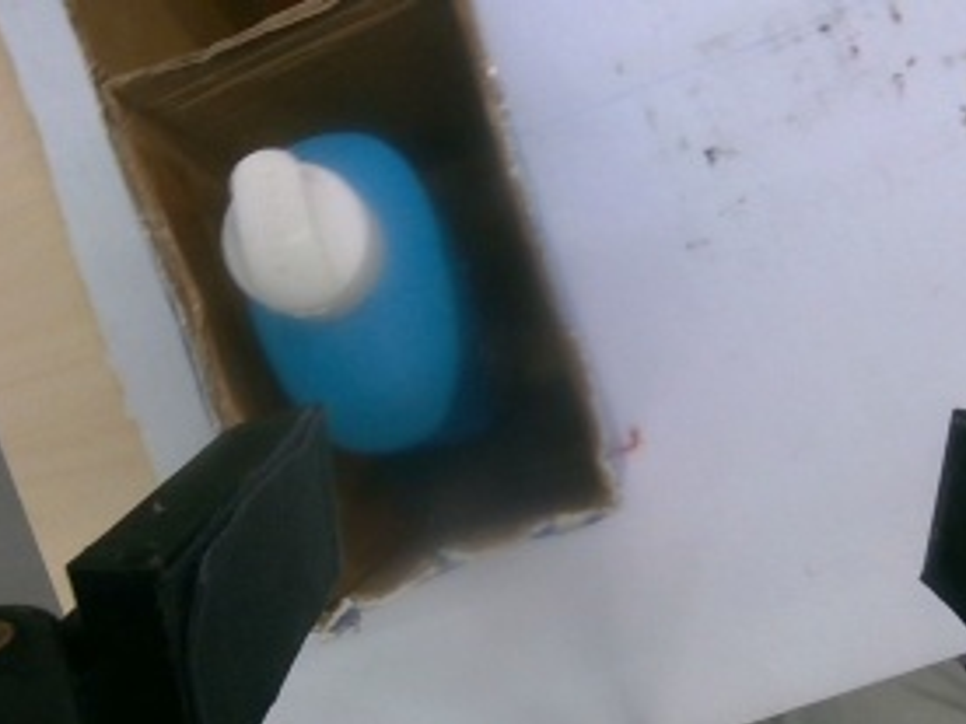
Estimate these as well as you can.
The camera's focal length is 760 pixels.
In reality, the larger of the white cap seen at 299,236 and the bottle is the bottle.
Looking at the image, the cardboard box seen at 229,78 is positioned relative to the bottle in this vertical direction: up.
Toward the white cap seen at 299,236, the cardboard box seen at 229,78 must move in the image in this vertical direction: down.
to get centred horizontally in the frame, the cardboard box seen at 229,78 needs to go right.
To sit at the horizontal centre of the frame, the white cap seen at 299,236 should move right.
